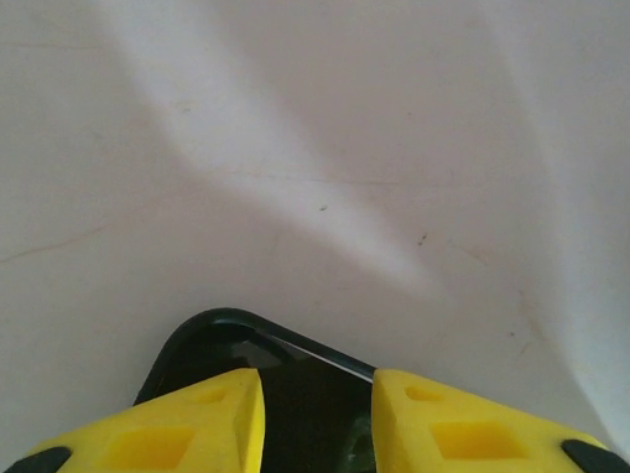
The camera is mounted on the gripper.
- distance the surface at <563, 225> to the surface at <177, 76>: 11.5 centimeters.
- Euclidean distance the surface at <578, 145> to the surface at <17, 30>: 15.5 centimeters.
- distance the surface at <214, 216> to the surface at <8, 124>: 4.7 centimeters.
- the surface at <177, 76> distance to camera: 11.3 centimeters.
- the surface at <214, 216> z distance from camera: 11.1 centimeters.
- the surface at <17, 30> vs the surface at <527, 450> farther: The surface at <17, 30>.
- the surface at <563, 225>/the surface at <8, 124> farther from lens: The surface at <563, 225>.
